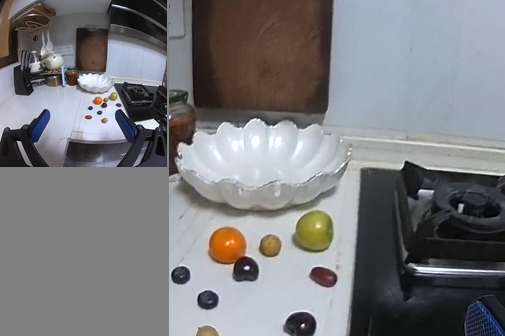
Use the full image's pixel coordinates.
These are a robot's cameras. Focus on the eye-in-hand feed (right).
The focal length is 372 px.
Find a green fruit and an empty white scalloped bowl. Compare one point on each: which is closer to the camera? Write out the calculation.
Green fruit: pixel (313, 231), depth ≈ 44.1 cm
Empty white scalloped bowl: pixel (264, 164), depth ≈ 67.9 cm
Compare the depths: 44.1 < 67.9
Closer: green fruit
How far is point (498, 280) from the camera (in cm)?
39.7
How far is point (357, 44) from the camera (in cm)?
64.9
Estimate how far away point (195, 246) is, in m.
0.463
